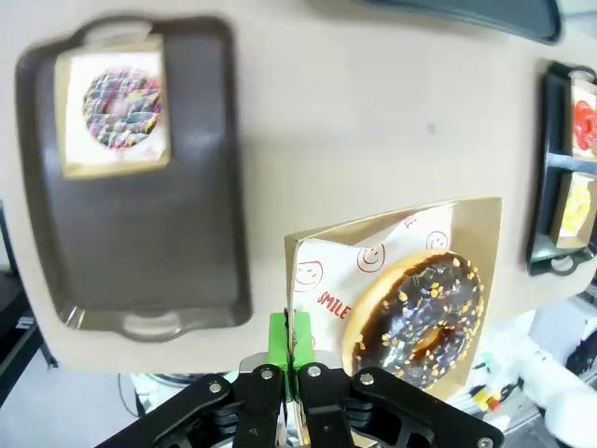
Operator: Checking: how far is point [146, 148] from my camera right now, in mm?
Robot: 338mm
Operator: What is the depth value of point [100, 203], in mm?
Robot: 369mm
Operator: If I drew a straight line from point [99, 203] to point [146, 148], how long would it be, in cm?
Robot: 10.3cm
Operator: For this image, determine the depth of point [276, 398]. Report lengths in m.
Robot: 0.091m
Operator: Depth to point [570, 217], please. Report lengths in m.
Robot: 0.479m
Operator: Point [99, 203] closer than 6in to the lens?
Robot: no
